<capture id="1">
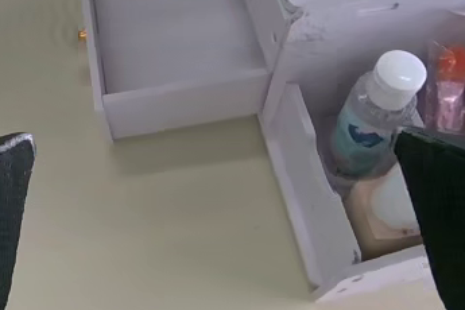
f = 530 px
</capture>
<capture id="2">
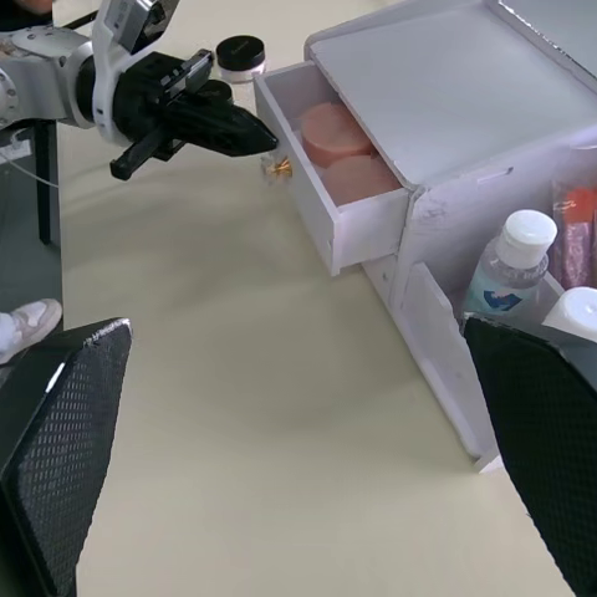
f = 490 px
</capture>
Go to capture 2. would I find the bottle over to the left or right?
right

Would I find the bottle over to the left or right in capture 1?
right

